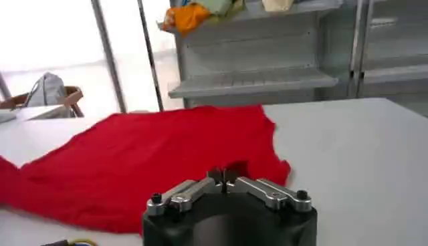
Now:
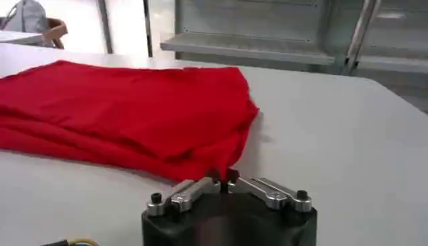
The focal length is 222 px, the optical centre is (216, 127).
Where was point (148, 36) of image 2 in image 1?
[157, 88]
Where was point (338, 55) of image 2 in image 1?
[341, 75]
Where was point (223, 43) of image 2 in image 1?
[227, 83]
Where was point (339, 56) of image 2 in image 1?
[342, 75]
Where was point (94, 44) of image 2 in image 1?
[108, 102]
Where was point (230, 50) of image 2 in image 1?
[235, 88]
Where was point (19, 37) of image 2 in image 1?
[43, 112]
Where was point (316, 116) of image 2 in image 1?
[336, 149]
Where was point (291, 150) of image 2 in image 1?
[320, 193]
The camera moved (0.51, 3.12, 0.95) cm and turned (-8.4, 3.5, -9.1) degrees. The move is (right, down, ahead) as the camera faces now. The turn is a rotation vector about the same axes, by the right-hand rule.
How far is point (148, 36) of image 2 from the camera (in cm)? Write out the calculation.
Same point in image 1: (157, 88)
Lens distortion: small
Corrected for the turn = (157, 88) rotated by (8.4, -3.5, 9.1) degrees = (150, 42)
Disparity in y = 42 - 36 = 6 px, too small to triangulate
Estimated depth ≈ 107.7 cm
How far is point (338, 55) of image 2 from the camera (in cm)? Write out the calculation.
Same point in image 1: (341, 75)
Lens distortion: small
Corrected for the turn = (341, 75) rotated by (8.4, -3.5, 9.1) degrees = (337, 62)
Disparity in y = 62 - 55 = 7 px, too small to triangulate
Estimated depth ≈ 111.3 cm
